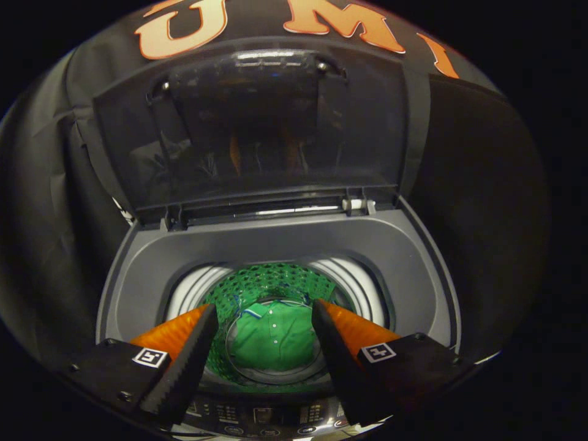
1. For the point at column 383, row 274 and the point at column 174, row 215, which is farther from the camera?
The point at column 383, row 274
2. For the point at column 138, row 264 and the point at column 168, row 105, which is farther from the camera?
The point at column 138, row 264
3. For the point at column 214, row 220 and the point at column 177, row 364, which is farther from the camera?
The point at column 214, row 220
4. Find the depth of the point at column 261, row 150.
Approx. 19.3 cm
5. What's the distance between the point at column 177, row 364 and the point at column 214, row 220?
Approx. 18.7 cm
